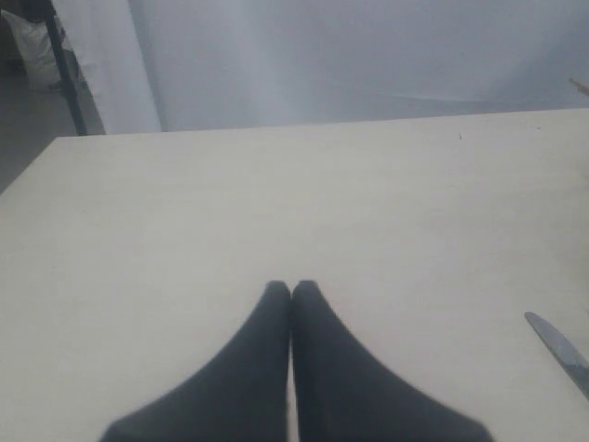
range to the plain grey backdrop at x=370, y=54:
814 mm.
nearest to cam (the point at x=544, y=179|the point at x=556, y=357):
The point at x=556, y=357.
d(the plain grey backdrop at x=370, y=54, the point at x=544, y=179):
415 mm.
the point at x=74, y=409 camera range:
310 mm.
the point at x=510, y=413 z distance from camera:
294 mm.
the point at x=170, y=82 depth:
746 mm.
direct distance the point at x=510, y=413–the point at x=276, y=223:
261 mm.
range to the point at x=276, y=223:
470 mm.
